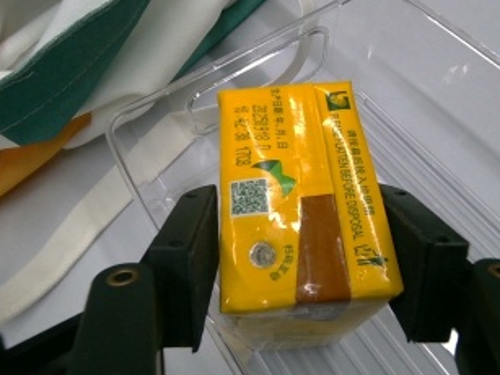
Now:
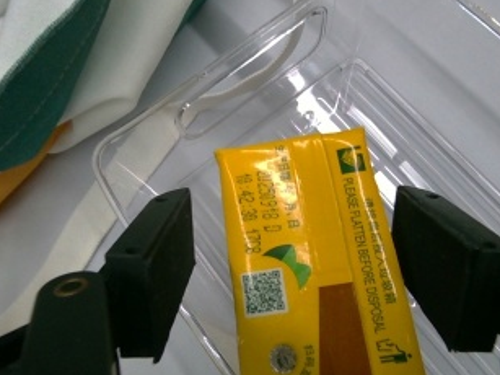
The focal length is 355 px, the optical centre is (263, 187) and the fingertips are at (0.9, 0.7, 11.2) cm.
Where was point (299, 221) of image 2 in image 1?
[288, 143]
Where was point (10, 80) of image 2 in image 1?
[48, 51]
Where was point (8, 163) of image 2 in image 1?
[28, 138]
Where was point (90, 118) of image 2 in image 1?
[108, 112]
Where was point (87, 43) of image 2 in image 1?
[118, 41]
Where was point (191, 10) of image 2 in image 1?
[212, 40]
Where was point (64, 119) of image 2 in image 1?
[84, 111]
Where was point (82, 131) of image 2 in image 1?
[99, 125]
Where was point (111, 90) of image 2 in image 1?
[131, 87]
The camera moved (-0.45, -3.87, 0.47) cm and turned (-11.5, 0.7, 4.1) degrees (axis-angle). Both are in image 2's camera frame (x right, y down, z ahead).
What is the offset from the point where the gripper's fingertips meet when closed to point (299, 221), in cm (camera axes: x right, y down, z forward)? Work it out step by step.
Match in image 1: (288, 143)
Lens distortion: small
With the camera's turn undone = (288, 143) rotated by (11.5, -0.7, -4.1) degrees = (279, 66)
Parallax in y = 66 - 221 = -155 px
Pixels from centre = 66 - 187 = -121 px
Depth = (focal length * move down - pixels from centre * move ahead) / parallax = (355 * (-3.87) - (-121) * 0.47) / (-155) = (-1373.85 - (-56.87)) / (-155) = -1316.98 / (-155) = 8.5 cm
Right of the camera = (x - centre x) * depth / focal length = (299 - 263) * 8.5 / 355 = 0.9 cm
Down from the camera = (y - centre y) * depth / focal length = (221 - 187) * 8.5 / 355 = 0.8 cm
From the fingertips = (right, down, depth) - fingertips = (0.9, 0.8, 8.5) - (0.9, 0.7, 11.2) = (0.0, 0.1, -2.7) cm
Between the fingers? maybe
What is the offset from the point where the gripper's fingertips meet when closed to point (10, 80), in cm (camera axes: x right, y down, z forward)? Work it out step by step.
Match in image 1: (48, 51)
Lens distortion: small
With the camera's turn undone = (48, 51) rotated by (11.5, -0.7, -4.1) degrees = (7, -22)
Parallax in y = -22 - 80 = -102 px
Pixels from centre = -22 - 187 = -209 px
Depth = (focal length * move down - pixels from centre * move ahead) / parallax = (355 * (-3.87) - (-209) * 0.47) / (-102) = (-1373.85 - (-98.23)) / (-102) = -1275.62 / (-102) = 12.5 cm
Right of the camera = (x - centre x) * depth / focal length = (10 - 263) * 12.5 / 355 = -8.9 cm
Down from the camera = (y - centre y) * depth / focal length = (80 - 187) * 12.5 / 355 = -3.8 cm
From the fingertips = (right, down, depth) - fingertips = (-8.9, -3.8, 12.5) - (0.9, 0.7, 11.2) = (-9.8, -4.5, 1.3) cm
Between the fingers? no
